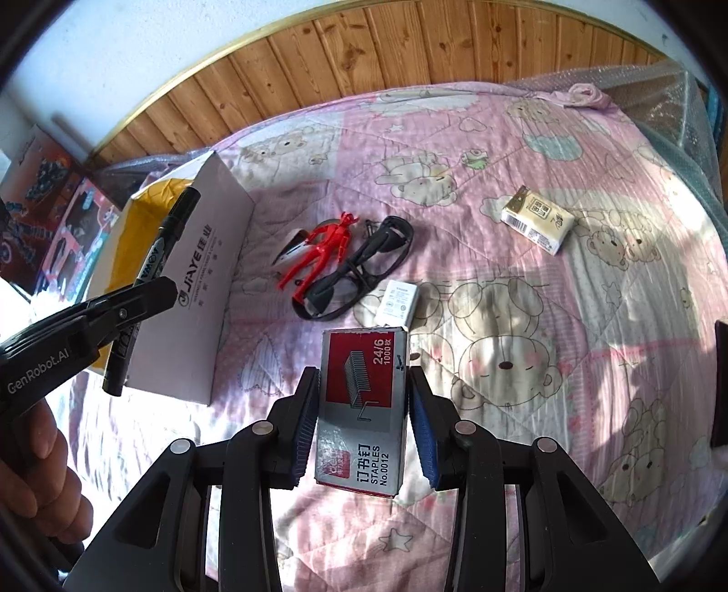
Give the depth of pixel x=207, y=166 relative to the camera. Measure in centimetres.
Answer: 29.0 centimeters
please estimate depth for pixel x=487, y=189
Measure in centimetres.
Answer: 30.8 centimeters
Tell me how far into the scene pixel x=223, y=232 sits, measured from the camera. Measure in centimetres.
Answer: 33.1 centimeters
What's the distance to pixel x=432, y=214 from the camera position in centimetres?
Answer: 31.1 centimeters
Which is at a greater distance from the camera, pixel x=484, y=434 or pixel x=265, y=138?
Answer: Pixel x=265, y=138
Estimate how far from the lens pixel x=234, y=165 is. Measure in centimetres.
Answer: 48.7 centimeters
